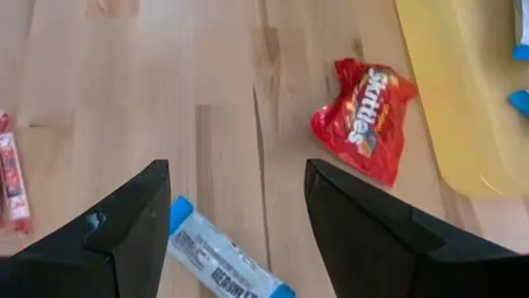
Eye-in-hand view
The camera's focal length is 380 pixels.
| L/R offset from the gripper to the yellow bin at (x=501, y=157) | right by 14.0 centimeters |
| end effector approach offset of the yellow bin at (x=501, y=157) | 7.9 centimeters |
